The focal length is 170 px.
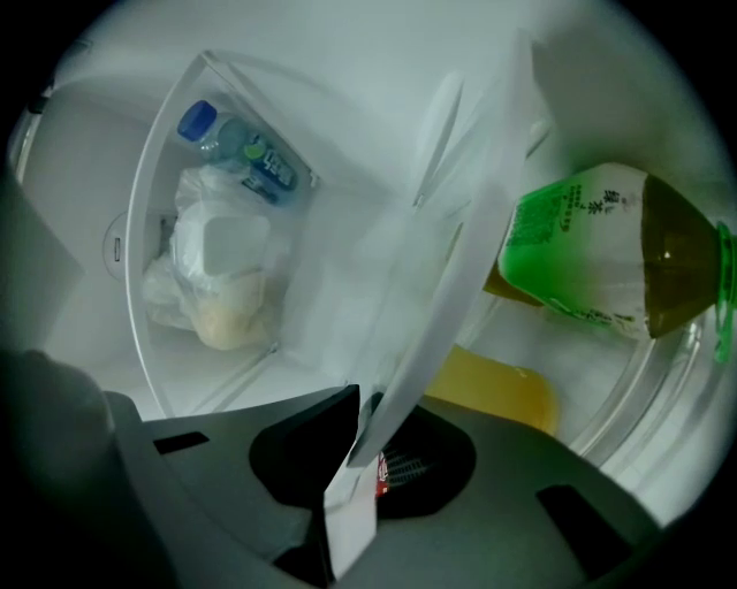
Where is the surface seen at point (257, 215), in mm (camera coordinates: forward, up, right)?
(200, 111, -150)

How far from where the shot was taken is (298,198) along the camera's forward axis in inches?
10.61

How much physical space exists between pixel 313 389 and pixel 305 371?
0.179 feet

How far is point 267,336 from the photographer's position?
1.113 feet

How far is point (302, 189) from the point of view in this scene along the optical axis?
0.265 m

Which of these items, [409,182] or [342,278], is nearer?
[409,182]

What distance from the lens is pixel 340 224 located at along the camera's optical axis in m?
0.312

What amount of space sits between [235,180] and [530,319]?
478mm

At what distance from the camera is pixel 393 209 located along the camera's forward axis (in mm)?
295

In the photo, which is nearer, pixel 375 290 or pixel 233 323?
pixel 233 323

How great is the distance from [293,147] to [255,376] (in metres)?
0.393

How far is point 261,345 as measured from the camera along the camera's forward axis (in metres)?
0.336

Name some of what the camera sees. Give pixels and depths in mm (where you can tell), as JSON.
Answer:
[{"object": "green tea bottle", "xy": [587, 247]}, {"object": "blue-capped water bottle", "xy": [236, 144]}, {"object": "shelf", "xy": [461, 266], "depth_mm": 46}]

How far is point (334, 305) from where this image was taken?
0.345 meters

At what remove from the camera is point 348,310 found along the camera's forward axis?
34.4cm

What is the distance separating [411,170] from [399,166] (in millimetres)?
17

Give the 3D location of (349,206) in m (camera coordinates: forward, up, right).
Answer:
(0.304, 0.171, -0.035)

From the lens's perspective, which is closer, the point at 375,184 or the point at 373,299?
the point at 375,184
